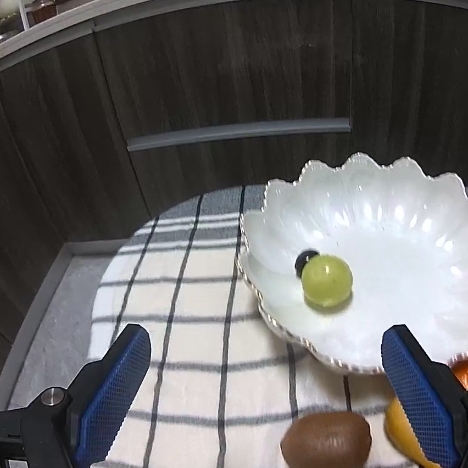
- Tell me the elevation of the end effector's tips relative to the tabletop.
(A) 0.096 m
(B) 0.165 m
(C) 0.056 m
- B
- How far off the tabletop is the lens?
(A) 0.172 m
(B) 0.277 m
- B
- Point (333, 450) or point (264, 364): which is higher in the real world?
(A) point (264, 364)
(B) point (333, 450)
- B
